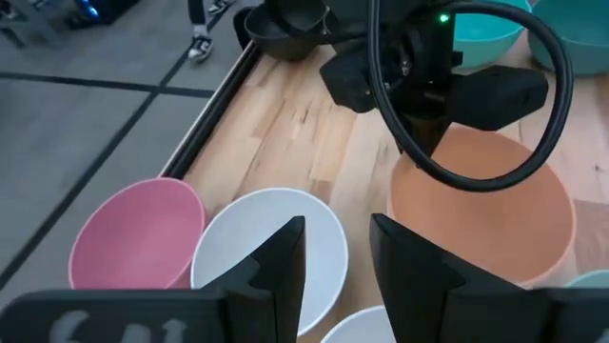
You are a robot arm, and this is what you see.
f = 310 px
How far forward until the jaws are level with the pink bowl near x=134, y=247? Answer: about 22.5 centimetres
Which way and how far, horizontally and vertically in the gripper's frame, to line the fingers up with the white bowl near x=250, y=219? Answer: 7.3 centimetres to the left; 10.6 centimetres down
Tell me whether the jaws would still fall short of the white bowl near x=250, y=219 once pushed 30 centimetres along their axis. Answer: no
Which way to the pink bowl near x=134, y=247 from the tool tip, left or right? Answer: left
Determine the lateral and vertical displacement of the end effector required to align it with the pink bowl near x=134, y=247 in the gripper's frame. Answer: 22.3 centimetres to the left; 15.6 centimetres down
